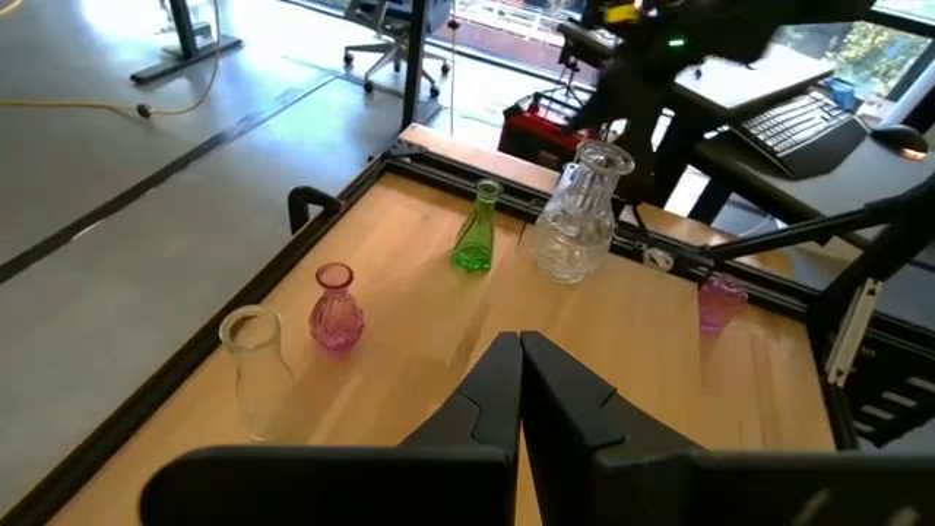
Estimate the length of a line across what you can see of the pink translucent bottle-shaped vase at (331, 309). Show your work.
True size ≈ 4.9 cm
Endpoints: (313, 309), (360, 309)
Size in the image = 360 - 313 = 47 px
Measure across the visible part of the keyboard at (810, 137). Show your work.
True size ≈ 17.7 cm
Endpoints: (774, 107), (840, 162)
Size in the image = √((840 - 774)² + (162 - 107)²) = 86 px
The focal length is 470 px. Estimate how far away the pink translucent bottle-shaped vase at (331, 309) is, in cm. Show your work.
Depth = focal length × true size / size in the image = 470 × 4.9 / 47 = 49.0 cm
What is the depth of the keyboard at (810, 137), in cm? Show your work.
Depth = focal length × true size / size in the image = 470 × 17.7 / 86 = 96.7 cm
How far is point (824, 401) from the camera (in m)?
0.620
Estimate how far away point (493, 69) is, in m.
3.283
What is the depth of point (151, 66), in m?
2.526
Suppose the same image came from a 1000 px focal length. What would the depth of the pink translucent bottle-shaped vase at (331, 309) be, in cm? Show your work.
Depth = focal length × true size / size in the image = 1000 × 4.9 / 47 = 104.3 cm
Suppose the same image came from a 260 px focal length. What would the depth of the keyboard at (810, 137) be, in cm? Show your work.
Depth = focal length × true size / size in the image = 260 × 17.7 / 86 = 53.5 cm
